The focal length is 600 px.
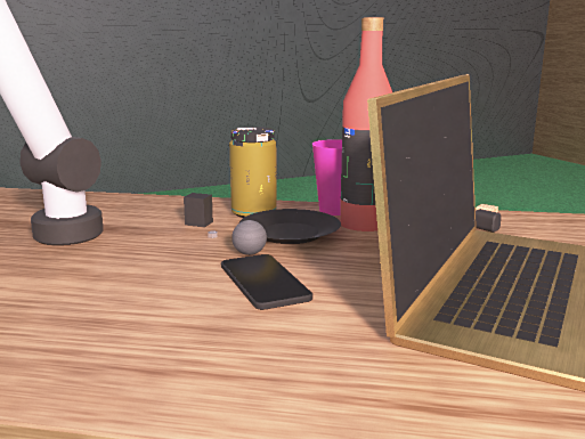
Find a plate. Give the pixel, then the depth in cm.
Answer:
(294, 225), 90.7 cm

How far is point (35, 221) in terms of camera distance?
2.712 ft

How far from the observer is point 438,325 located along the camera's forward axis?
1.902 ft

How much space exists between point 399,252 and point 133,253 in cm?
38.8

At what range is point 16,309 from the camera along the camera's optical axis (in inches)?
25.02

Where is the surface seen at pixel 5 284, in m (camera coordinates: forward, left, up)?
(0.699, 0.337, -0.076)

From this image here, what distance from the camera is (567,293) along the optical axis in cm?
65.0

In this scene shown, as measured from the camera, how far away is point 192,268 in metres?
0.749

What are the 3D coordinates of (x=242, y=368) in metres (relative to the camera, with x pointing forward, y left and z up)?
(0.525, 0.044, -0.130)

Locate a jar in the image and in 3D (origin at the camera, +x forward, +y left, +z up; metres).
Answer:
(252, 170), at (0.923, 0.061, 0.075)

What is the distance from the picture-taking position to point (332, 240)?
0.855 meters

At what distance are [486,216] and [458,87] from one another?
0.217m

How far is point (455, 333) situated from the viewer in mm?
564

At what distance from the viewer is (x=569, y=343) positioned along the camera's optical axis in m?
0.547

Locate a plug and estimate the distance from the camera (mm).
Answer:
[487,220], 884 mm

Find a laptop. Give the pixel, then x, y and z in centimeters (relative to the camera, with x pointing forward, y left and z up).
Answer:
[511,281], at (68.2, -24.6, -6.9)
